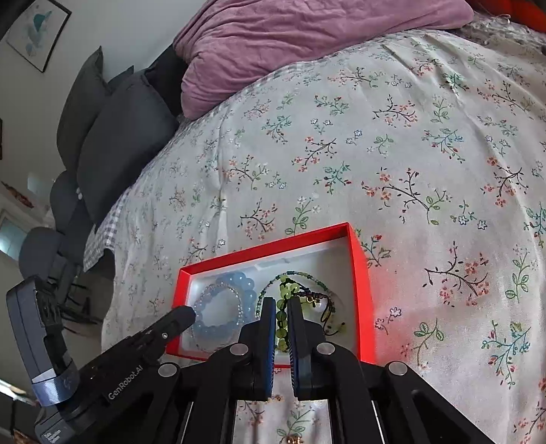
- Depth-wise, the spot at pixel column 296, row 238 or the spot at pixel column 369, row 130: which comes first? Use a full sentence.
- When the spot at pixel column 296, row 238 and the spot at pixel column 369, row 130 are compared by distance to the camera, the closer is the spot at pixel column 296, row 238.
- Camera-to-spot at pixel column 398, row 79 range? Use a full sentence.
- From the viewpoint of this photo, the spot at pixel column 398, row 79 is 9.1 inches away.
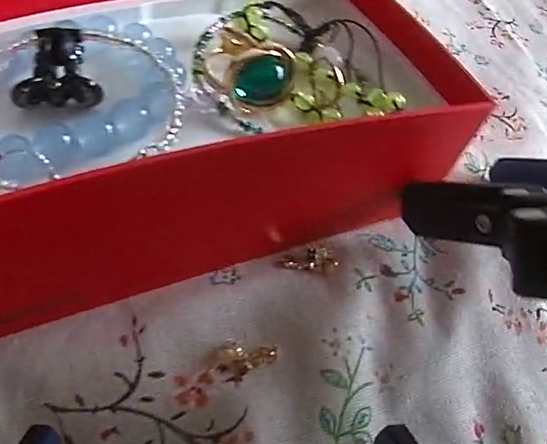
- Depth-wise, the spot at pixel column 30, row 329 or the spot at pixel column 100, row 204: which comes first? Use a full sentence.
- When the spot at pixel column 30, row 329 and the spot at pixel column 100, row 204 are compared by distance to the camera, the closer is the spot at pixel column 100, row 204.
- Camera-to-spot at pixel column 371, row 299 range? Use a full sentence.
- From the viewpoint of this photo, the spot at pixel column 371, row 299 is 6.5 inches away.
